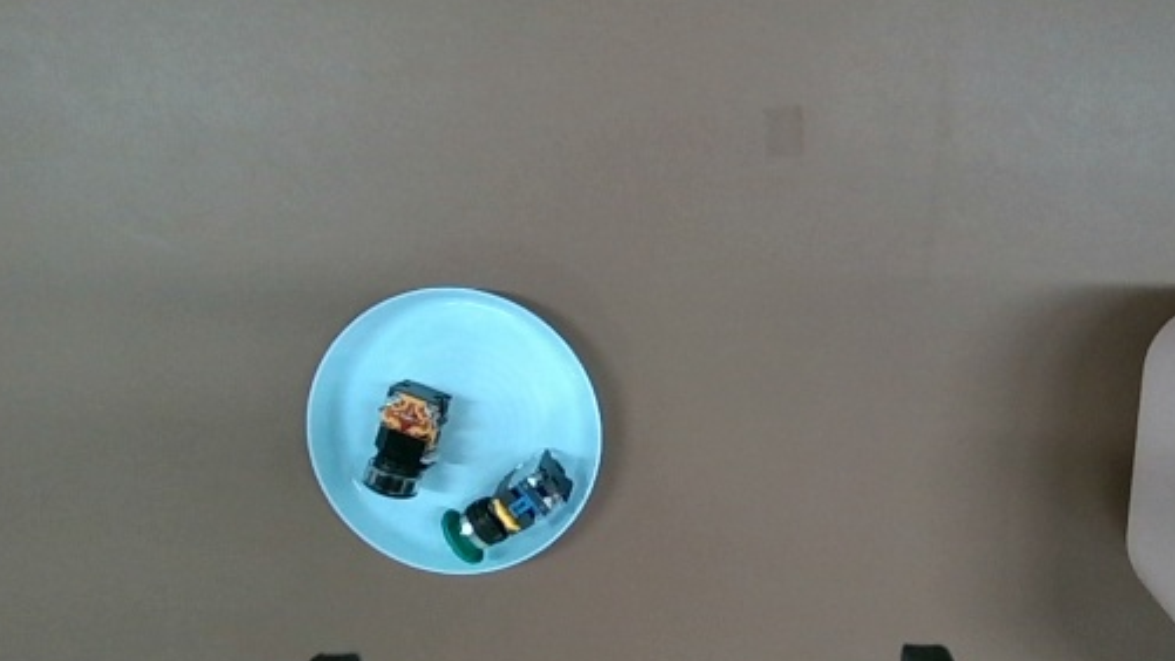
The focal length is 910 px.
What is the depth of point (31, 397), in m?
0.587
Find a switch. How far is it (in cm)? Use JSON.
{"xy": [406, 437], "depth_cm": 55.2}
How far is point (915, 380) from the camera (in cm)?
57.2
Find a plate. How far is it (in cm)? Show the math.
Location: (486, 371)
Edge pixels: (306, 432), (603, 432)
Span in pixels = 603 - 306 = 297 px
Real span ≈ 18.9 cm
Distance = focal length * real span / span in pixels = 910 * 18.9 / 297 = 57.9 cm
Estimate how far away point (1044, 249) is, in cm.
55.7
